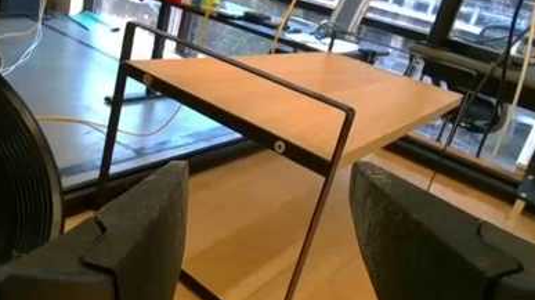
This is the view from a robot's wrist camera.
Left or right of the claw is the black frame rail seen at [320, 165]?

Easy: right.

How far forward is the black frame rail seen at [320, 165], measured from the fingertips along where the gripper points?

0.137 m more.

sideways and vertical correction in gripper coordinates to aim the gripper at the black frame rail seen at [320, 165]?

It's 0.049 m right and 0.069 m down in the gripper's frame.

